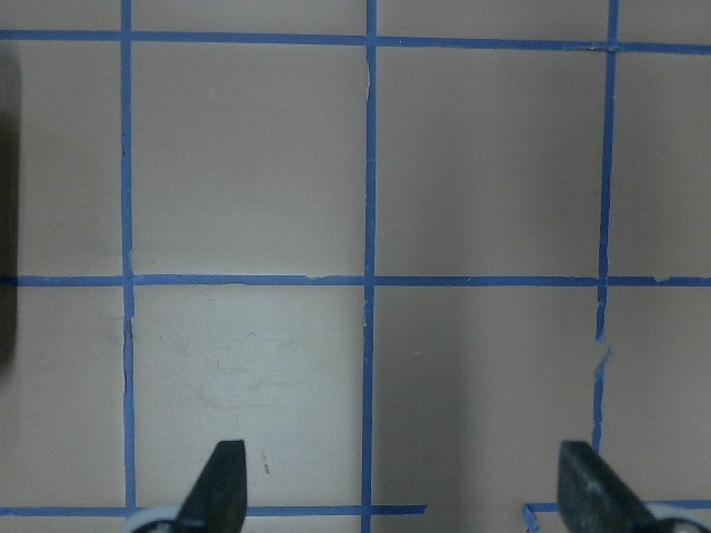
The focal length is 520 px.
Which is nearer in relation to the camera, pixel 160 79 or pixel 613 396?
pixel 160 79

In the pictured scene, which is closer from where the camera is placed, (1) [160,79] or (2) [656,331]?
(1) [160,79]

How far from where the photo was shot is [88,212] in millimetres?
511

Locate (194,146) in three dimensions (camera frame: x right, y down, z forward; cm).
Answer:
(-16.2, -12.2, 51.2)

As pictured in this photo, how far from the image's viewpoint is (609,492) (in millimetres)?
116

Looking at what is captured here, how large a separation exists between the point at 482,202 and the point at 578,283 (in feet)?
0.429

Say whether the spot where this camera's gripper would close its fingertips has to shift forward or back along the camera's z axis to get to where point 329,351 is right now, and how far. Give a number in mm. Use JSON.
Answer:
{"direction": "forward", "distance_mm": 368}

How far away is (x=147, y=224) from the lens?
0.514 meters

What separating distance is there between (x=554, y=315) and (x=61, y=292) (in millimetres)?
501

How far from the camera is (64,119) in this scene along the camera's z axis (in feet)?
1.658

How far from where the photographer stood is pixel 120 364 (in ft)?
1.708

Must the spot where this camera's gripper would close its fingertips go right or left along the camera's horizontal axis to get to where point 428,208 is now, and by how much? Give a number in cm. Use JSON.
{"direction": "right", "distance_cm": 5.9}

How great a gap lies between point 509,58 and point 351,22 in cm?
16.2

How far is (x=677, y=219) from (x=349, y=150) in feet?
1.139

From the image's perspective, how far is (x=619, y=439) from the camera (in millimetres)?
545

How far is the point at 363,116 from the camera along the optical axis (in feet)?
1.694

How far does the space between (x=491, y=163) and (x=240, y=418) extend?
36.5 cm

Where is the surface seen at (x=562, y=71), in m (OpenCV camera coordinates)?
(0.207, -0.200, 0.521)

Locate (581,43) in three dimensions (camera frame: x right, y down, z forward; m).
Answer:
(0.226, -0.228, 0.520)

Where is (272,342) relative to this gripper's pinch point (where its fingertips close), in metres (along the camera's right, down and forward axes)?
(-0.100, 0.018, 0.365)

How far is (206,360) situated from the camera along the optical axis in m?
0.524

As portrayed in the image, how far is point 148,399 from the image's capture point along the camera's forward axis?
1.718 feet

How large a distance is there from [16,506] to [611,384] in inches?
24.75

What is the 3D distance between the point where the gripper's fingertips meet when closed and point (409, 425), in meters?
0.392
